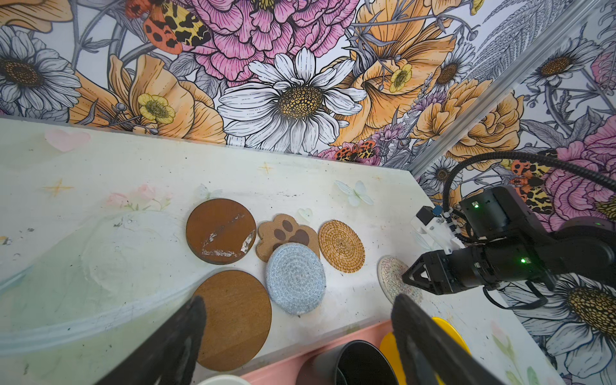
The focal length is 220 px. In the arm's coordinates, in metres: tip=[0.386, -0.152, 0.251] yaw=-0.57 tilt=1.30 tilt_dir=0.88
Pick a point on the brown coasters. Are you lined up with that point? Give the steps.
Brown coasters: at (220, 229)
Going straight down, the gripper lands at: (215, 384)
Error right in the image ≈ -0.042 m (measured parallel to the ground, though from here the point appears right of the landing spot)
Error up in the image ≈ 0.176 m
Image right, in the arm's axes = (cos(yaw), sin(yaw)) = (cos(-0.57), sin(-0.57)) = (0.842, -0.540)
Image up, in the arm's axes = (-sin(yaw), cos(yaw)) = (0.540, 0.842)
Move = error right * image right + error up * image up = -0.042 * (0.842, -0.540) + 0.176 * (0.540, 0.842) = (0.060, 0.171) m
Goal = tip + move = (0.386, -0.152) + (0.060, 0.171) = (0.446, 0.019) m
Distance to move = sqrt(0.060^2 + 0.171^2) = 0.181 m
Lined up (within 0.02 m)? 0.181 >= 0.02, so no
